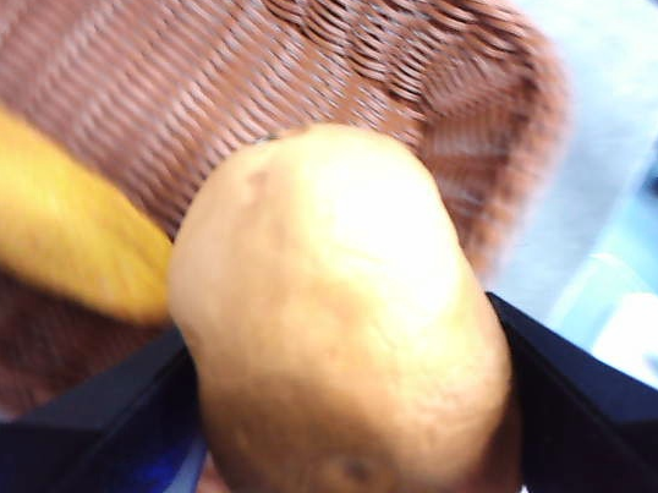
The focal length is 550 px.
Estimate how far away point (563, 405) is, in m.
0.100
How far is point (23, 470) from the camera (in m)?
0.072
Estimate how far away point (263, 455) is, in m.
0.090
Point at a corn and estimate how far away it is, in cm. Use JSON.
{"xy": [43, 219], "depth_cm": 22.9}
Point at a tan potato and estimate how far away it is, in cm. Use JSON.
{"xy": [343, 323], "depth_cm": 8.4}
